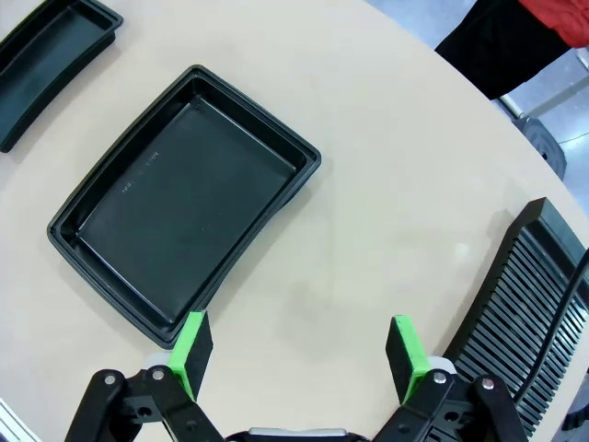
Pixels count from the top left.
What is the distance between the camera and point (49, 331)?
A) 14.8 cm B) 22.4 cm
B)

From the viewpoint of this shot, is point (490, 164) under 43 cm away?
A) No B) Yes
B)

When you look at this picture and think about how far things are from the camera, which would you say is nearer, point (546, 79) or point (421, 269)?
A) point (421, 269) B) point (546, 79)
A)

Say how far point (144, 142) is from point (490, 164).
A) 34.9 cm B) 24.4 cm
A)

